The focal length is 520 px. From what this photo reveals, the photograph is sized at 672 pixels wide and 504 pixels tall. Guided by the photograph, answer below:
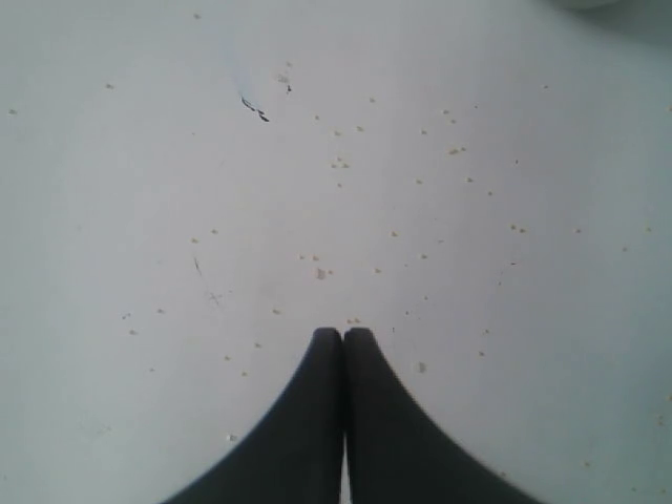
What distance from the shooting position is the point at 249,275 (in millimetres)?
219

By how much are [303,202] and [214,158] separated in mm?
42

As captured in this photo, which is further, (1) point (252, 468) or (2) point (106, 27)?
(2) point (106, 27)

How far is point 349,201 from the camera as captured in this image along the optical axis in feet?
0.729

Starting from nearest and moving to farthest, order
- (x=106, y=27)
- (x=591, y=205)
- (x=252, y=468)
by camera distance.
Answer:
1. (x=252, y=468)
2. (x=106, y=27)
3. (x=591, y=205)

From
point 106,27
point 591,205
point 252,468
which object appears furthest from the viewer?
point 591,205

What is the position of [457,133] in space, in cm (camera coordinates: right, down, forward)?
(5.3, -4.1, 22.5)

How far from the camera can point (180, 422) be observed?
0.716 feet

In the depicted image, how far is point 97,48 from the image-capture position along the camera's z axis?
0.694 feet

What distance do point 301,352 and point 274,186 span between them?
0.236ft

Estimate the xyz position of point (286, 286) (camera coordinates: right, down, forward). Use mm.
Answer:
(-21, 25, 221)

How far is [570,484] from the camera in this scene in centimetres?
23.5

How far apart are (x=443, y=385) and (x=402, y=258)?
5.9cm

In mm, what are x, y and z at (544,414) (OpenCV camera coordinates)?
(94, 83, 233)

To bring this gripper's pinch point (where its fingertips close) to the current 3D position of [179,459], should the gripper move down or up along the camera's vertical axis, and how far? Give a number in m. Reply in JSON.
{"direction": "down", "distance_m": 0.065}

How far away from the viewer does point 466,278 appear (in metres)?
0.228

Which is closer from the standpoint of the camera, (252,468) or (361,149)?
(252,468)

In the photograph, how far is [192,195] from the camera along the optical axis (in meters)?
0.216

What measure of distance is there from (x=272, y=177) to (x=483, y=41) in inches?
4.27

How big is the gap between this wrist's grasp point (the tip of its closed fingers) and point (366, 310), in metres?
0.106

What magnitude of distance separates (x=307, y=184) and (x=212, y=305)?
0.065 metres

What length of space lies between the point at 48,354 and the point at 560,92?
243 mm

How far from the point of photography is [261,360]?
0.221 m

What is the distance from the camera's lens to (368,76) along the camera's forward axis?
0.221m

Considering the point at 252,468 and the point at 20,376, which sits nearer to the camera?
the point at 252,468

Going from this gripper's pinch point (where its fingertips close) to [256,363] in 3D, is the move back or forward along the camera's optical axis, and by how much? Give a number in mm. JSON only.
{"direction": "forward", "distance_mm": 101}

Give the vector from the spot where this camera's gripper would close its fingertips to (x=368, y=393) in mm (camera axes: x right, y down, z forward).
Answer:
(4, -4, -33)
